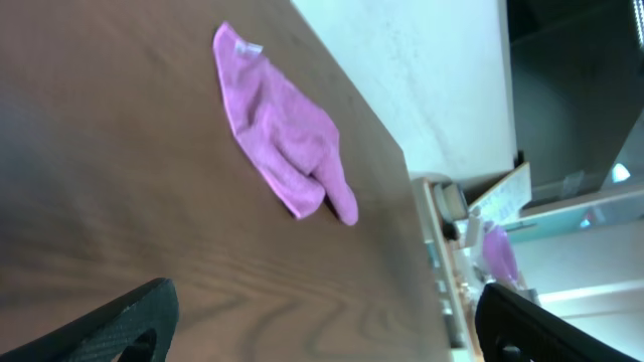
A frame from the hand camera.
Question: Could you work out the distance between point [627, 157] and point [590, 94], in metres?
Answer: 0.86 m

Question: Point [528, 150] or point [589, 237]: which one is nearer the camera?
Answer: point [528, 150]

Question: Estimate depth: point [532, 57]. Use metres.
Answer: 1.03 m

Question: How far off is point [488, 167] from whoever took this picture, in metres?
Answer: 1.57 m

